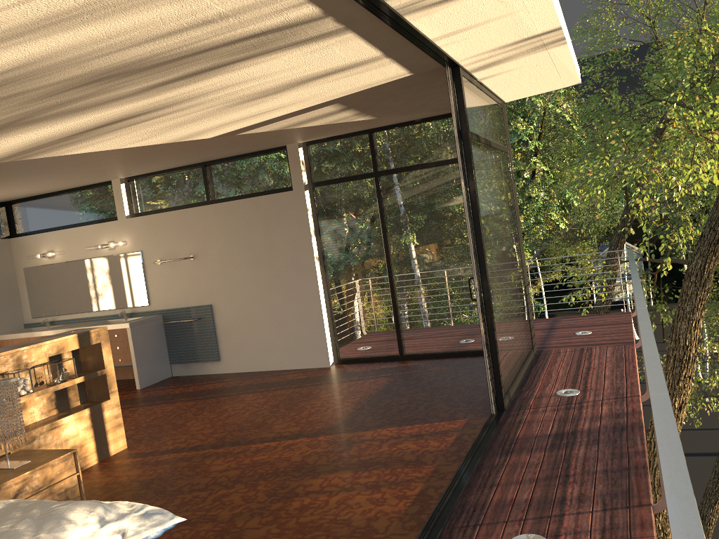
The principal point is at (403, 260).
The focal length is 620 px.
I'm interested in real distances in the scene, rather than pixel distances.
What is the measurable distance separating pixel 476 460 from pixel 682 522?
250cm

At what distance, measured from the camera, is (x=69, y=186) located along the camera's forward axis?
7.37m

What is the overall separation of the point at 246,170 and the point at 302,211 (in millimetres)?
893

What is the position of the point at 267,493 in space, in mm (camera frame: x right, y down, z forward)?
(-788, 1353, 3594)

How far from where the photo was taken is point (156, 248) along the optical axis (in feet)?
24.4

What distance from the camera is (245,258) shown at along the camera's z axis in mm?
7061

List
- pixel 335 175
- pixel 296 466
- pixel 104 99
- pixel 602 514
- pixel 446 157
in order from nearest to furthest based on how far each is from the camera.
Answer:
pixel 602 514, pixel 104 99, pixel 296 466, pixel 446 157, pixel 335 175

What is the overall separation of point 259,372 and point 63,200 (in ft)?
11.5

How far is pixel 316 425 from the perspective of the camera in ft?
15.7

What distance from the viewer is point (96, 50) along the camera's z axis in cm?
262

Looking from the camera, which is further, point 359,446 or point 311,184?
point 311,184

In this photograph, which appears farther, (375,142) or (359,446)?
(375,142)

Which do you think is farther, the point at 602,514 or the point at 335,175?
the point at 335,175

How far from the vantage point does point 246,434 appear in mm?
4786

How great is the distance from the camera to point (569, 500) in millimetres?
2987

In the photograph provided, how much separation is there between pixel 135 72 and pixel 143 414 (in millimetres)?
3936

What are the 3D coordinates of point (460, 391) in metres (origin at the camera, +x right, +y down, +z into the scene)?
(0.47, 1.09, 5.15)

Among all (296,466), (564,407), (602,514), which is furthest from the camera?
(564,407)

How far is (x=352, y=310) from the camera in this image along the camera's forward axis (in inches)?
268

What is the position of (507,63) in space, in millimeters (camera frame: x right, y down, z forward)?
(805, -1516, 4779)

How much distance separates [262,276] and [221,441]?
2608mm

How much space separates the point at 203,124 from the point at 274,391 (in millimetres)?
2964

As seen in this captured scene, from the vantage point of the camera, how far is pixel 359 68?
12.6 ft
